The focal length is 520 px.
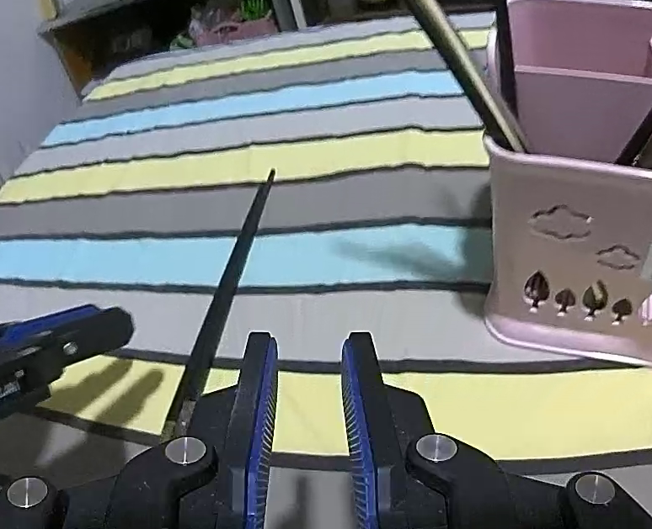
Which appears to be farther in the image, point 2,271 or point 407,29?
point 407,29

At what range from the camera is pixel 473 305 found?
26.5 cm

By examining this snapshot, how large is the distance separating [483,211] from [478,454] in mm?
249

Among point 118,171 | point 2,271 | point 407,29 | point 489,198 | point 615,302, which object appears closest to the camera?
point 615,302

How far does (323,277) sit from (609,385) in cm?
16.8

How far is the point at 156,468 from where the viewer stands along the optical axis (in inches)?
2.84

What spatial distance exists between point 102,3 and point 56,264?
1131 mm

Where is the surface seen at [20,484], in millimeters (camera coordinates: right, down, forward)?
(-45, 34, 63)

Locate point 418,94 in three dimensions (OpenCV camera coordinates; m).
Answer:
(0.080, -0.143, 0.420)

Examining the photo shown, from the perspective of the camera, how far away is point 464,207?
12.40 inches

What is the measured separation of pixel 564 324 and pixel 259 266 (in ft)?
0.602

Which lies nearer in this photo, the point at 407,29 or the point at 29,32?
the point at 407,29

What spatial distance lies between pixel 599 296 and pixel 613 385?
0.152 feet

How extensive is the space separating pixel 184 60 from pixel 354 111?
1.025 ft

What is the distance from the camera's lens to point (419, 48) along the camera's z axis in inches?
19.24

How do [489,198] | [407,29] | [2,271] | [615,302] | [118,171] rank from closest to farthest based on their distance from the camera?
[615,302] < [489,198] < [2,271] < [118,171] < [407,29]

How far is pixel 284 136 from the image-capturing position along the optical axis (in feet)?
1.378

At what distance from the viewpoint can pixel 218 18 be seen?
122.6 cm

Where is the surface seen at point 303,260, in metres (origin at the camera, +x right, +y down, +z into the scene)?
(-0.014, -0.003, 0.315)

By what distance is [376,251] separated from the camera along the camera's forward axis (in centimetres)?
30.7

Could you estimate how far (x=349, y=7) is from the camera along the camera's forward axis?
141.3 centimetres

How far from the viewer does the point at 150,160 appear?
0.446 m
